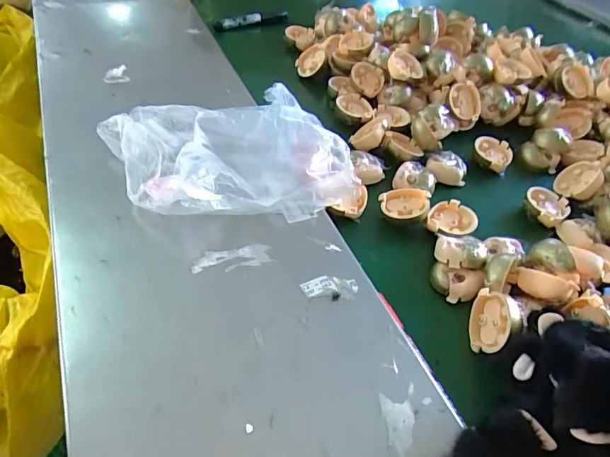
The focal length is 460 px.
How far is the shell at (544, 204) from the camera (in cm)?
50.6
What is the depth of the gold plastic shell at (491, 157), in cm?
56.7
